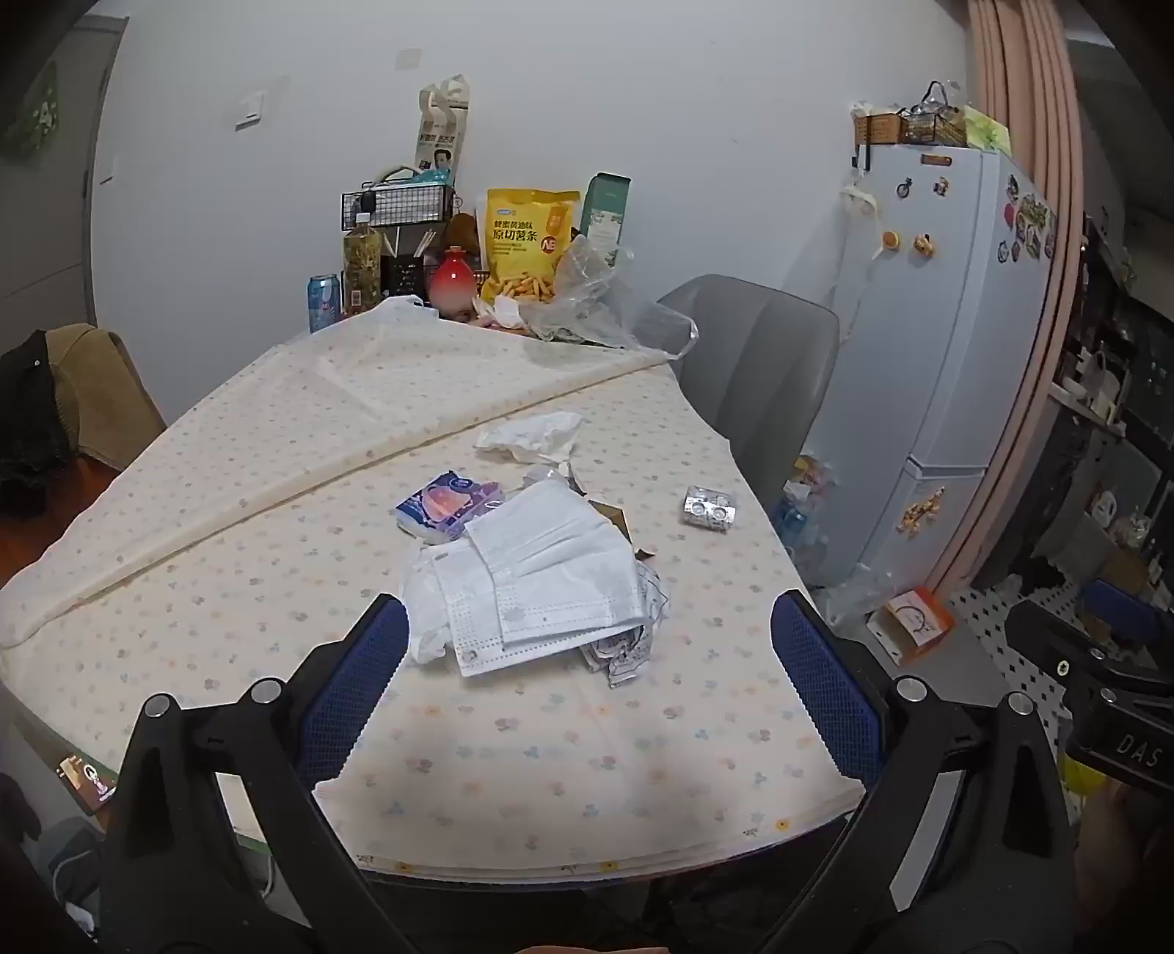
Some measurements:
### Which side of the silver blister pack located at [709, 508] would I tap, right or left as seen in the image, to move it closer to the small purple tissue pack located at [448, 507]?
right

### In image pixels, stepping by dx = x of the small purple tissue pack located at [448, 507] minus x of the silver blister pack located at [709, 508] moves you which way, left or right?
left

